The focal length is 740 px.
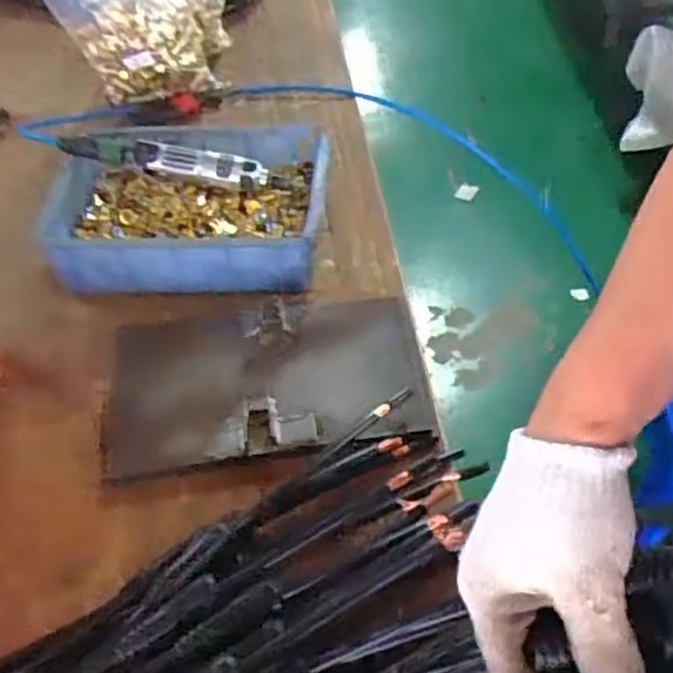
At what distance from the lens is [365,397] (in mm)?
693

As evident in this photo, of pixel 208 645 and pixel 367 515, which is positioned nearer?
pixel 208 645

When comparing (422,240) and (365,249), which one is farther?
(422,240)

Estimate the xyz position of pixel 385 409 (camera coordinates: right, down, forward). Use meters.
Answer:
(0.044, 0.065, 0.662)

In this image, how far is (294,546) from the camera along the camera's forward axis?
566 millimetres

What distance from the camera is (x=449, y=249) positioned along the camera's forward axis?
6.550ft

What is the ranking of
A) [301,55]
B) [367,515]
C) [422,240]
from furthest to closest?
[422,240] → [301,55] → [367,515]

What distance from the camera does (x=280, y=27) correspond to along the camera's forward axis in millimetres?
1238

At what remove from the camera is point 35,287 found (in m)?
0.813

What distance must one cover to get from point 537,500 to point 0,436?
0.534m

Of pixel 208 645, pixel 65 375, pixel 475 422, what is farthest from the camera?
pixel 475 422

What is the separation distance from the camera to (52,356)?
784 millimetres

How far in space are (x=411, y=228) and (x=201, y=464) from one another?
1465 mm

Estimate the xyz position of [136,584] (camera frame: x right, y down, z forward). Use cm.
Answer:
(-14.8, 18.3, 54.8)

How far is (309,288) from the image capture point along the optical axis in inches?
31.99

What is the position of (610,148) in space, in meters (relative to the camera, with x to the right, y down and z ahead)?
(0.887, -0.609, 2.409)

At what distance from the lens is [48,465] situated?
68.6 cm

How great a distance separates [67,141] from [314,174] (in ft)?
0.920

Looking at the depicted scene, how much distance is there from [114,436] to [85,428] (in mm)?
49

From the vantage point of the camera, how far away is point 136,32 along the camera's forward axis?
38.04 inches

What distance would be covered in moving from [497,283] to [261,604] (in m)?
1.555

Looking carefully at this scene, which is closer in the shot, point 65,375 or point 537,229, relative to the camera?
point 65,375

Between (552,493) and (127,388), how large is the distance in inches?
19.09
